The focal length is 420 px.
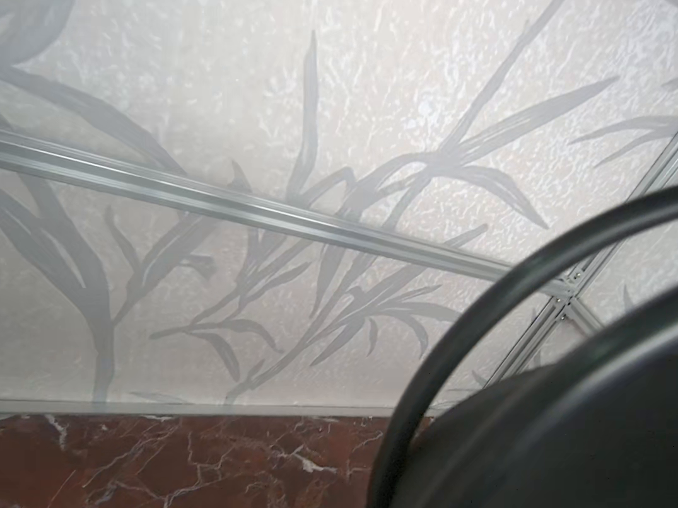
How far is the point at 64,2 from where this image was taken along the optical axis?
0.46 meters

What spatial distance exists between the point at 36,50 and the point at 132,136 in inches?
4.10

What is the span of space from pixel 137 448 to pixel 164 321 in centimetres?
18.8

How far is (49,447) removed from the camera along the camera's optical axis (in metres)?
0.63

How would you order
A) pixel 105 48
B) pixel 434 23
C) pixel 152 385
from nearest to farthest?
pixel 105 48 < pixel 434 23 < pixel 152 385

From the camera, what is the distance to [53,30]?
0.47 m

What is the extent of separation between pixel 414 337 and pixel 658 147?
1.787ft

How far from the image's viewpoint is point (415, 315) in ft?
2.67

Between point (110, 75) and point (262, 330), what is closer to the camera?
point (110, 75)

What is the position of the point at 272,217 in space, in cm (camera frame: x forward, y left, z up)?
(58.3, 8.4, 4.2)

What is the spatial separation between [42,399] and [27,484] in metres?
0.14

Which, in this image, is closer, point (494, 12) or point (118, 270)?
point (494, 12)

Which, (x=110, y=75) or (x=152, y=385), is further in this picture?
(x=152, y=385)

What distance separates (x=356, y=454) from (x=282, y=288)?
1.129 ft

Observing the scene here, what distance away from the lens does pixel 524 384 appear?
0.199ft

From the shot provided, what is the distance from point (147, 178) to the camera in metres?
0.52

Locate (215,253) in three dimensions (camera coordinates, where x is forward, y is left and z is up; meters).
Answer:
(0.637, 0.174, -0.003)

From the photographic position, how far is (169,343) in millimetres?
703

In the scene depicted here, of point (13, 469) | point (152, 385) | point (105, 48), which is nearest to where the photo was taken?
point (105, 48)

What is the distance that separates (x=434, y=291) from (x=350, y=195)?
266 mm

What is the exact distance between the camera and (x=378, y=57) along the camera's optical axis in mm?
544

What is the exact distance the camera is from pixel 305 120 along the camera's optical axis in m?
0.57

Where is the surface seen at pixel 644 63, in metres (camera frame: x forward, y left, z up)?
(0.624, -0.461, 0.266)
